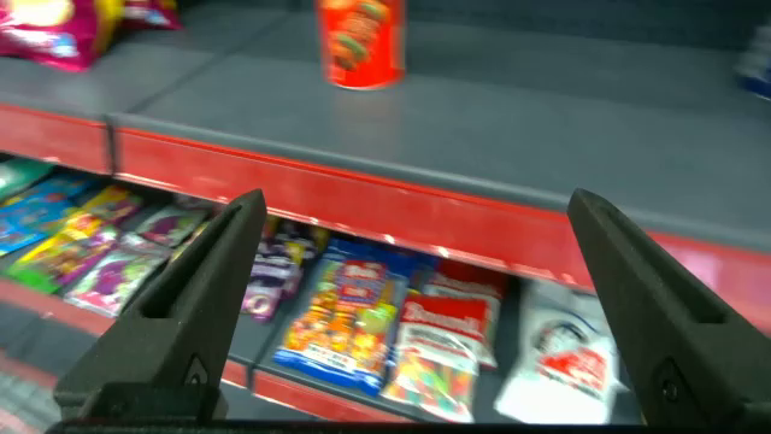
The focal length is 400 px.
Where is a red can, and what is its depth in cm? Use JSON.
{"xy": [363, 23], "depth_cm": 29.1}
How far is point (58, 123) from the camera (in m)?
0.308
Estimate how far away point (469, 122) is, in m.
0.292
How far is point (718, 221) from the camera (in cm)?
21.3
